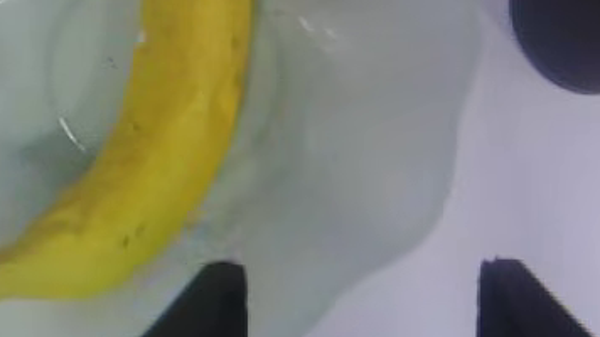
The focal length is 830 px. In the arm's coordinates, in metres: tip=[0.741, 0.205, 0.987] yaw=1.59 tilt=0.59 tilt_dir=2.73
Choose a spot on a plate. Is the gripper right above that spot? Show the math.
Plate: pixel (366, 81)
Going straight down, the gripper lands at: (209, 265)
Error right in the picture ≈ 0.053 m
Error up in the picture ≈ 0.070 m
Picture right, in the arm's axes = (cos(yaw), sin(yaw)) = (cos(1.59), sin(1.59)) = (-0.019, 1.000)
Picture up, in the arm's axes = (-sin(yaw), cos(yaw)) = (-1.000, -0.019)
Move = error right · picture right + error up · picture up = 0.053 · (-0.019, 1.000) + 0.070 · (-1.000, -0.019) = (-0.071, 0.052) m
Goal = tip + move = (0.741, 0.205) + (-0.071, 0.052) = (0.670, 0.257) m
Length of the move = √((-0.071)² + 0.052²) = 0.088 m
Lined up (within 0.02 m)? 0.088 ≥ 0.02, so no
